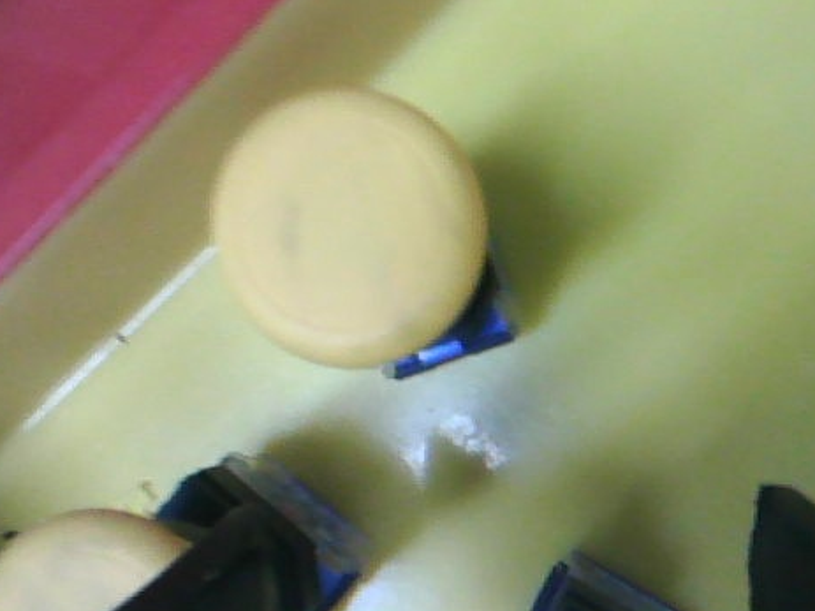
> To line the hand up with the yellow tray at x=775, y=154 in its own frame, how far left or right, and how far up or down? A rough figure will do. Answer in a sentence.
It's 6 cm right and 4 cm up.
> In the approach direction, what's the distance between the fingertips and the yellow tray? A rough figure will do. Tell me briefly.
About 9 cm, forward only.
